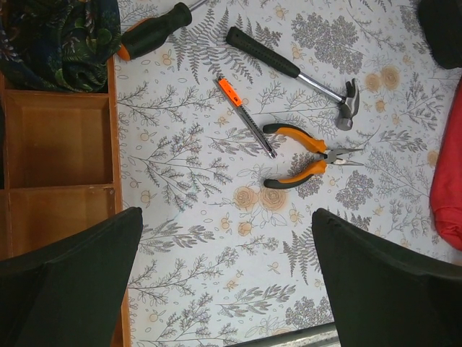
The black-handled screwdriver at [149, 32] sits 24 centimeters from the gripper's fingertips.
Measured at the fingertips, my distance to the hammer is 27 centimeters.
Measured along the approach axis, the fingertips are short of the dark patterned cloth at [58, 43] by 14 centimeters.
